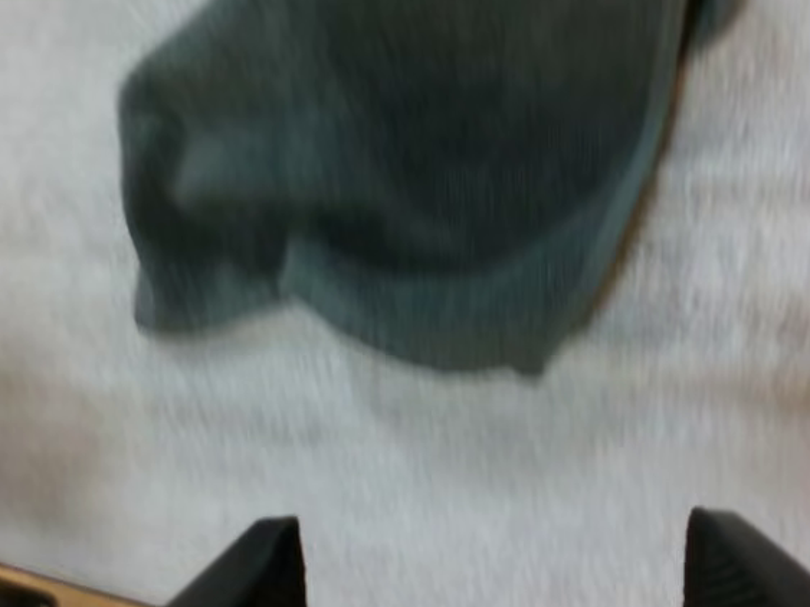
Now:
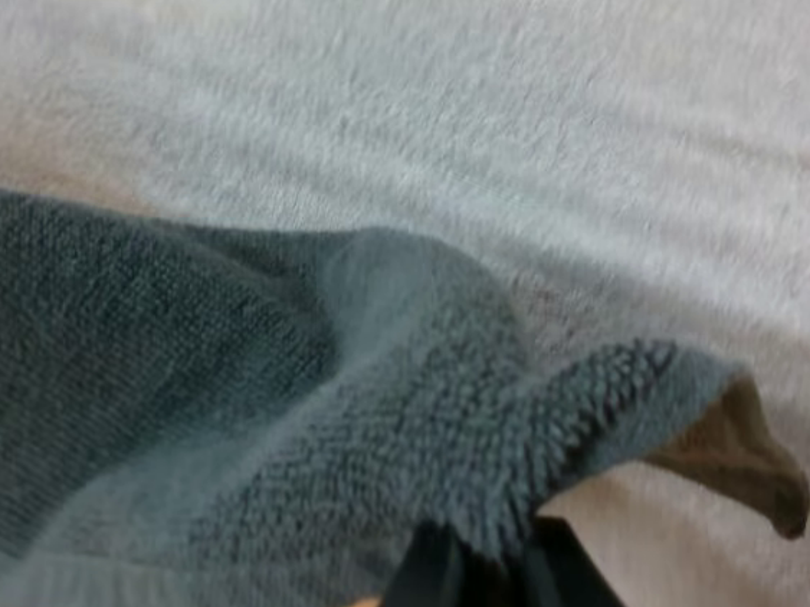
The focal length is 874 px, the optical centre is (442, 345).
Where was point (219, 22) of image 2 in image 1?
[90, 178]
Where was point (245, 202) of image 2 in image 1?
[156, 347]
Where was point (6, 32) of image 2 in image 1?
out of view
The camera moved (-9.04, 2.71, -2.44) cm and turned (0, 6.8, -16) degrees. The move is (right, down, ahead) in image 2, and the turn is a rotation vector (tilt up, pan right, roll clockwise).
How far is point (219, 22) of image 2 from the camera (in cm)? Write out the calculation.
Same point in image 1: (90, 178)
Lens distortion: small
With the camera's turn undone = (90, 178) rotated by (0, -6.8, 16) degrees = (29, 59)
Disparity in x = 29 - 219 = -190 px
Pixels from centre = 29 - 442 = -413 px
Depth = (focal length * move right - pixels from centre * move ahead) / disparity = (874 * (-9.04) - (-413) * (-2.44)) / (-190) = (-7900.96 - 1007.72) / (-190) = -8908.68 / (-190) = 46.9 cm
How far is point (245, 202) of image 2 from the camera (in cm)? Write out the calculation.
Same point in image 1: (156, 347)
Lens distortion: small
With the camera's turn undone = (156, 347) rotated by (0, -6.8, 16) degrees = (49, 250)
Disparity in x = 49 - 245 = -196 px
Pixels from centre = 49 - 442 = -393 px
Depth = (focal length * move right - pixels from centre * move ahead) / disparity = (874 * (-9.04) - (-393) * (-2.44)) / (-196) = (-7900.96 - 958.92) / (-196) = -8859.88 / (-196) = 45.2 cm
